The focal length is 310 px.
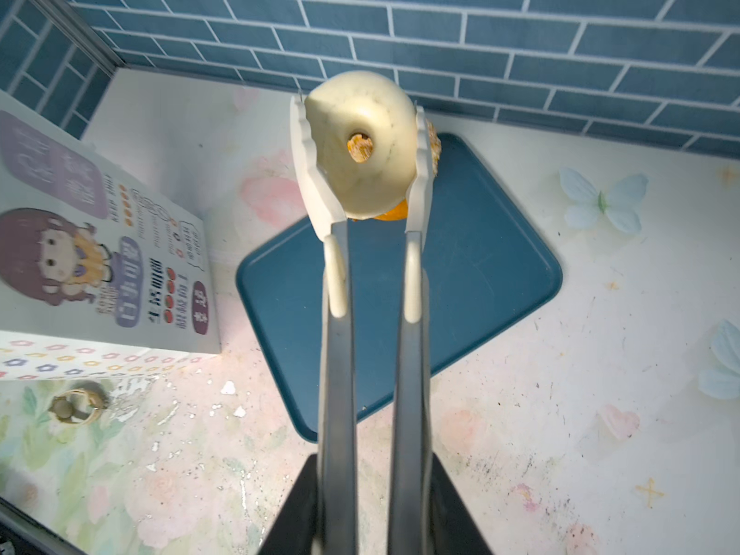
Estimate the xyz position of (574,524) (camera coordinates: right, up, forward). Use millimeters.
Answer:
(220, -249, 328)

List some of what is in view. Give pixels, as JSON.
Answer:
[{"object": "white ring bread", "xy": [359, 144]}]

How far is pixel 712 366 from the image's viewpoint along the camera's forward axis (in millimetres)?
348

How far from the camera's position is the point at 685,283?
376 mm

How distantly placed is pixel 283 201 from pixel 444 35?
0.988 feet

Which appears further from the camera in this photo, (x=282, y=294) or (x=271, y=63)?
(x=271, y=63)

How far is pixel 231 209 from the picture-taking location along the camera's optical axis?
51.1cm

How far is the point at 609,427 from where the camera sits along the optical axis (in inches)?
13.68

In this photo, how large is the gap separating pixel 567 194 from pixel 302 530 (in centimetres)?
48.5

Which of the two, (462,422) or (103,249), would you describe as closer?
(103,249)

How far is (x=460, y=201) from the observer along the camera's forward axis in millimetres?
441

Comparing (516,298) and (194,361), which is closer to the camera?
(516,298)

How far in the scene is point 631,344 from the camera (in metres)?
0.366

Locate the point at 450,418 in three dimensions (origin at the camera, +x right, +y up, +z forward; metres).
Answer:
(0.097, -0.161, 0.374)

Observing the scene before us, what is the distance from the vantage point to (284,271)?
457 millimetres

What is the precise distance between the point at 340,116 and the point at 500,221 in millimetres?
327

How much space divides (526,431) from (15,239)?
0.511 meters

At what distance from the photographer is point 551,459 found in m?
0.347
